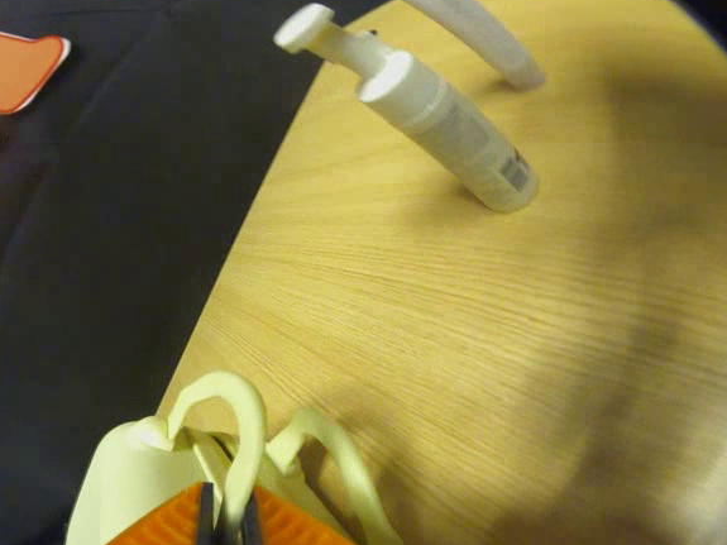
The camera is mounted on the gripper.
The distance from the camera to the spot at pixel column 168, row 232 is 57.6 centimeters.
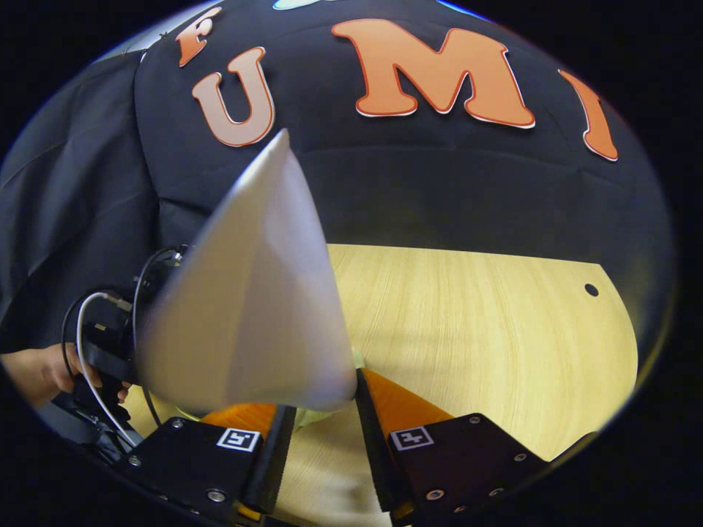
The distance from the camera to the spot at pixel column 467, row 394 is 27.2 centimeters.
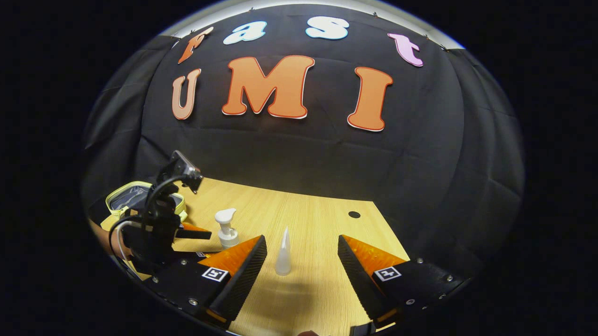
The distance from the camera to the pump bottle near column 226, row 229 is 24.7 centimeters.
